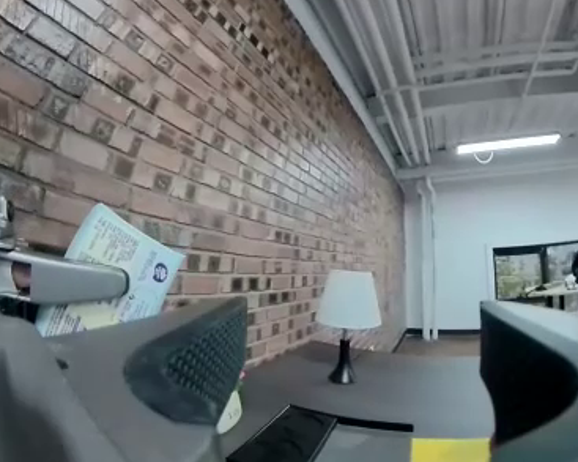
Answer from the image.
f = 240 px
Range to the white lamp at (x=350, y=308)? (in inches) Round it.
27in

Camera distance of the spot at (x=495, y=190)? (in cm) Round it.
279cm

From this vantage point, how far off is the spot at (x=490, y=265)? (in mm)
2782mm

